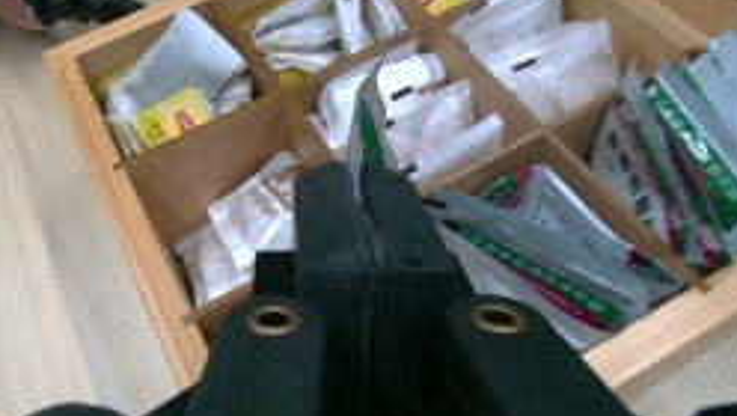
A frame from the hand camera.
From the lens, point (723, 60) is about 23.6 centimeters away.
Measured from the camera, point (295, 313) is 7.2 centimeters away.
Comparing point (328, 271) and point (676, 355), the smaller distance from the camera belongs to point (328, 271).
The depth of point (209, 72) is 26.2 centimeters.
From the viewpoint of this photo, point (10, 414) is 25.5 centimeters away.
Relative to the camera, point (468, 334) sits at a depth of 7.1 centimeters.
